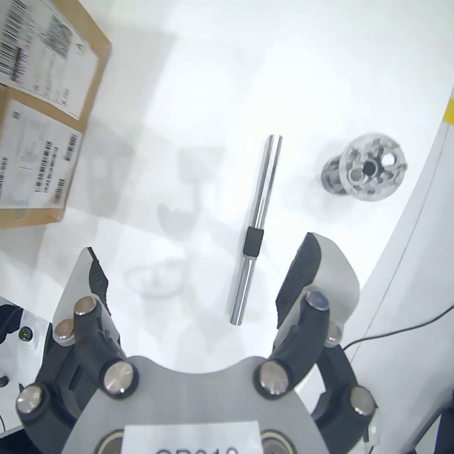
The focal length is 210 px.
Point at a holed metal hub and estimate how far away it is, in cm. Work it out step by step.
Position in the image: (363, 173)
Edges: (345, 147), (386, 197)
Size in pixels = √((386 - 345)² + (197 - 147)²) = 65 px
True size ≈ 6.0 cm
Distance from the camera = focal length · true size / size in pixels = 210 · 6.0 / 65 = 19.4 cm
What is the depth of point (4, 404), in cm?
91.0
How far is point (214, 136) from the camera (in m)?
0.248
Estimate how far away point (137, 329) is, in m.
0.289
